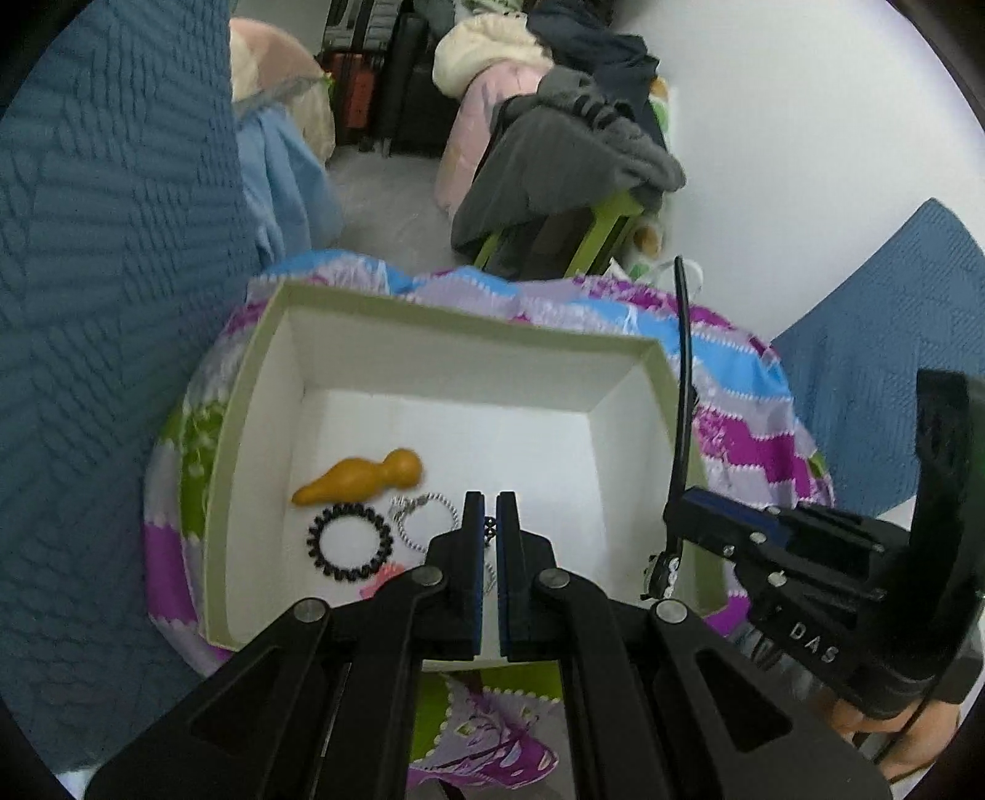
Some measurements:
Can you tell how far the shallow white box located at (258, 382) is from the camera? Round it. Tell me briefly.
Its depth is about 6in.
Would the orange gourd-shaped charm located at (364, 477) go between two walls 0.6in apart? Answer yes or no.
No.
how far is it the shallow white box located at (258, 382) to the curved black headband located at (684, 394)
Round it. Tell me briefly.
Roughly 8in in a straight line.
